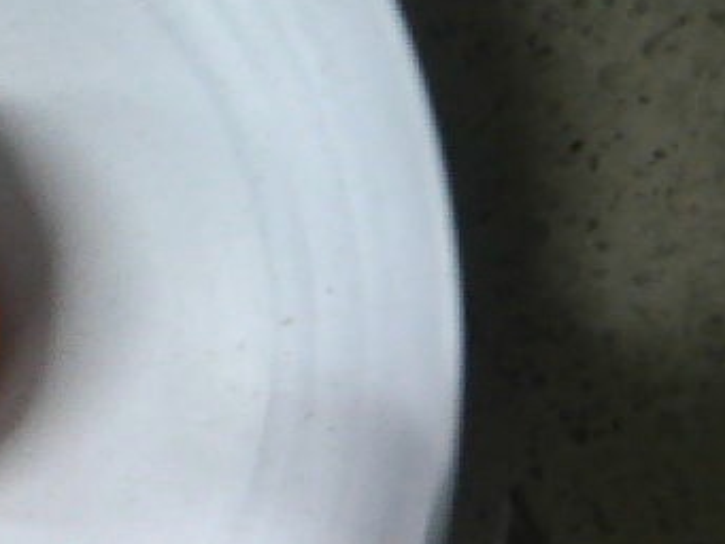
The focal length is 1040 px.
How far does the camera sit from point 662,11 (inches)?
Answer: About 5.9 inches
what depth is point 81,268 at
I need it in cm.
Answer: About 18.2 centimetres
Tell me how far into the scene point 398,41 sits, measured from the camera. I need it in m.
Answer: About 0.130 metres
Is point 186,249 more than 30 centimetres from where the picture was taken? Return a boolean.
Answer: False
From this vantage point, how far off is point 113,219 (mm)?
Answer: About 179 millimetres
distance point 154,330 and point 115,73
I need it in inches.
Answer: About 1.7 inches
